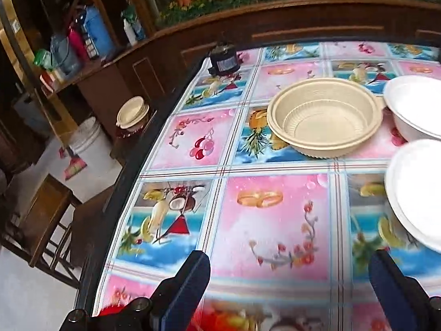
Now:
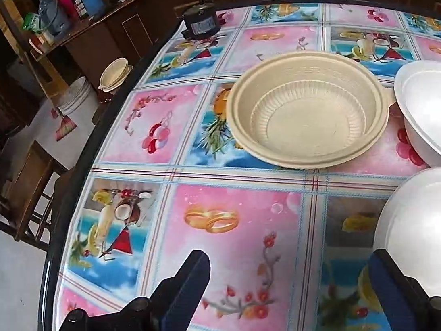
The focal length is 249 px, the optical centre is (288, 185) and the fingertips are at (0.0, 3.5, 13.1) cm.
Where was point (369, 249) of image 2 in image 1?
[382, 206]
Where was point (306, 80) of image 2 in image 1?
[319, 100]
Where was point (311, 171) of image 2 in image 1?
[332, 159]
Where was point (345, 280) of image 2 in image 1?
[368, 228]
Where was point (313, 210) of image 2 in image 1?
[338, 183]
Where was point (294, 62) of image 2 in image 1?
[309, 87]
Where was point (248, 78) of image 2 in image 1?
[279, 99]
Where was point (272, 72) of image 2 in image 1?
[294, 94]
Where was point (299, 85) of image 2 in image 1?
[314, 104]
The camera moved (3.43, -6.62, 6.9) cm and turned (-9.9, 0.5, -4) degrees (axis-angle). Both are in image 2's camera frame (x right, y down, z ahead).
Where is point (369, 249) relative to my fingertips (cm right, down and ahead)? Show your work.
Same point in image 1: (382, 206)
Lens distortion: small
With the camera's turn undone = (382, 206) rotated by (9.9, -0.5, 4) degrees = (379, 169)
Parallax in y = 169 − 249 = -80 px
Pixels from centre = 169 − 185 = -16 px
Depth = (focal length × move down − pixels from centre × move ahead) / parallax = (249 × (-6.62) − (-16) × 6.9) / (-80) = (-1648.38 − (-110.4)) / (-80) = -1537.98 / (-80) = 19.2 cm
Right of the camera ≈ 6.7 cm
Down from the camera ≈ 5.2 cm
From the fingertips = (right, down, depth) − fingertips = (6.7, 5.2, 19.2) − (0.0, 3.5, 13.1) = (6.7, 1.7, 6.1) cm
Would closing now pinch that exact spot? no
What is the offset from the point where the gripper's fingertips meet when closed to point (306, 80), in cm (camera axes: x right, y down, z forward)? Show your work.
Same point in image 1: (319, 100)
Lens distortion: small
With the camera's turn undone = (319, 100) rotated by (9.9, -0.5, 4) degrees = (327, 51)
Parallax in y = 51 − 80 = -29 px
Pixels from centre = 51 − 185 = -134 px
Depth = (focal length × move down − pixels from centre × move ahead) / parallax = (249 × (-6.62) − (-134) × 6.9) / (-29) = (-1648.38 − (-924.6)) / (-29) = -723.78 / (-29) = 25.0 cm
Right of the camera ≈ 1.9 cm
Down from the camera ≈ -11.3 cm
From the fingertips = (right, down, depth) − fingertips = (1.9, -11.3, 25.0) − (0.0, 3.5, 13.1) = (1.9, -14.8, 11.9) cm
Would closing now pinch that exact spot? no
